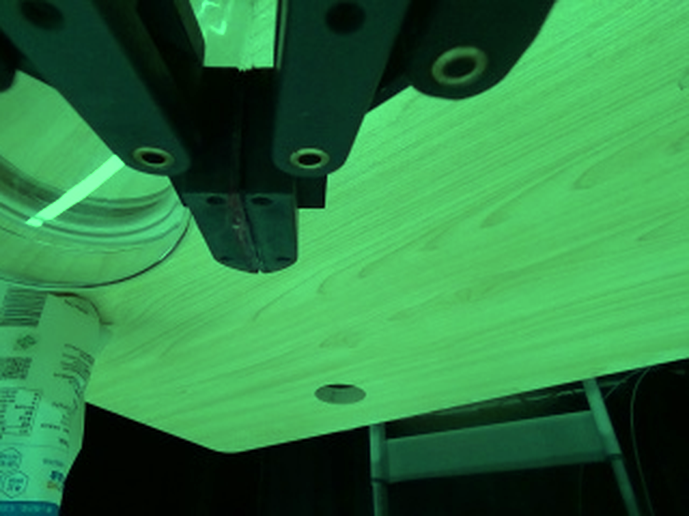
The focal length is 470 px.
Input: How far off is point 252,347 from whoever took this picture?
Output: I'd estimate 38.6 cm.
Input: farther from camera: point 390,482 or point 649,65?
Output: Point 390,482 sits farther back.
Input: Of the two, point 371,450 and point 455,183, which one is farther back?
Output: Point 371,450, it's more distant.
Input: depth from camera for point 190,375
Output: That's 43.2 cm.
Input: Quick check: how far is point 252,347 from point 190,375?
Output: About 9.1 cm apart.
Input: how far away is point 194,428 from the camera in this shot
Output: 54.6 cm, roughly.
